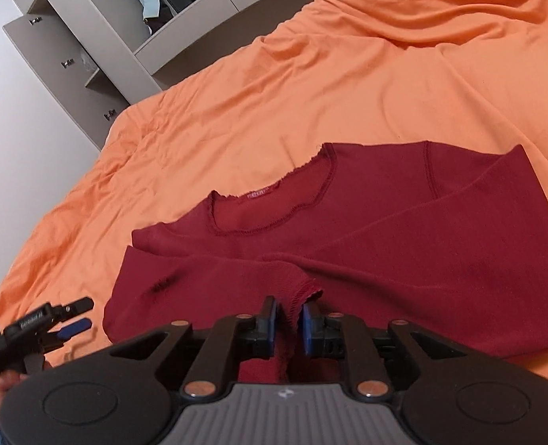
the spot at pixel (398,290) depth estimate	15.7 cm.
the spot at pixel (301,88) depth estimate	50.8 cm.
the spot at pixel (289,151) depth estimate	37.9 cm.
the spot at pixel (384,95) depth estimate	34.6 cm.
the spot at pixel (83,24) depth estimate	127.2 cm.
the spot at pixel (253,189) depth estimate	36.5 cm.
